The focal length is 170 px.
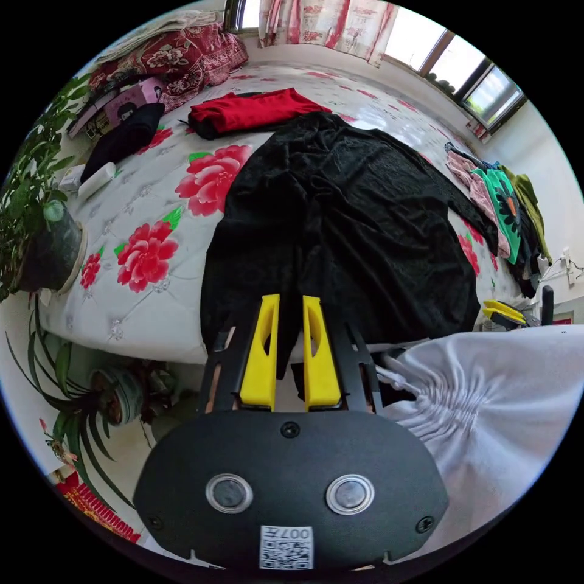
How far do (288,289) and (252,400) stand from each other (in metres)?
0.184

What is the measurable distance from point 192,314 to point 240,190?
223 mm

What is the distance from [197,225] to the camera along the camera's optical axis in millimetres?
250

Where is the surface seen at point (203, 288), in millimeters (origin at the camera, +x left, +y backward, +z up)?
(130, -228, 12)

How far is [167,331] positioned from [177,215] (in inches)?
8.05

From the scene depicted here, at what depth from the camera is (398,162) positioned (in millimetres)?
354

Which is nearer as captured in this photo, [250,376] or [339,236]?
[250,376]

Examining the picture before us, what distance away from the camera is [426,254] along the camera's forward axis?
0.981ft

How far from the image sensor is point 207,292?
0.226 metres

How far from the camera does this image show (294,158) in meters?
0.273

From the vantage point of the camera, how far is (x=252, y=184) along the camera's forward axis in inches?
10.34

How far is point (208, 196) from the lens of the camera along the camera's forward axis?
0.261m

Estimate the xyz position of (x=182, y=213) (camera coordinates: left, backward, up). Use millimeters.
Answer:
(200, -250, 149)

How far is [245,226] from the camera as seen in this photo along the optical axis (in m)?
0.236

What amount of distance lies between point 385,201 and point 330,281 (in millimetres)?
246

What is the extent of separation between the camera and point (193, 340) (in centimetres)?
21.6

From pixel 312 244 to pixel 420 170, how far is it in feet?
1.683

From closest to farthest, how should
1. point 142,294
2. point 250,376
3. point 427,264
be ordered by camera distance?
point 250,376 < point 142,294 < point 427,264

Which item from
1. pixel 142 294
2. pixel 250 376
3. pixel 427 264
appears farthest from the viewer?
pixel 427 264

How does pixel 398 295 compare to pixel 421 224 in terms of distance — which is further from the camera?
pixel 421 224

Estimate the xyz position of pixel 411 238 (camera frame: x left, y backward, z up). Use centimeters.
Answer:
(-25.2, -30.3, 12.4)

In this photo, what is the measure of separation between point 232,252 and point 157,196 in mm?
238

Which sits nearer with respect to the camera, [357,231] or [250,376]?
[250,376]
